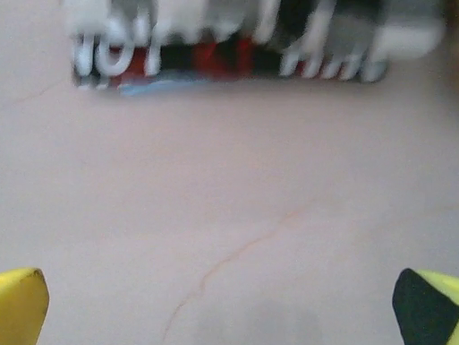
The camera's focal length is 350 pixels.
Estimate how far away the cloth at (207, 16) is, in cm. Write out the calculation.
Real size ≈ 26.6 cm
Endpoints: (66, 16), (441, 16)
Size in pixels = 441 − 66 = 375 px
Distance = focal length × real size ÷ size in pixels = 350 × 26.6 ÷ 375 = 24.8 cm
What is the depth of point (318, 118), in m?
0.296
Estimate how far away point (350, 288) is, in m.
0.242
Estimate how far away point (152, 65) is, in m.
0.284
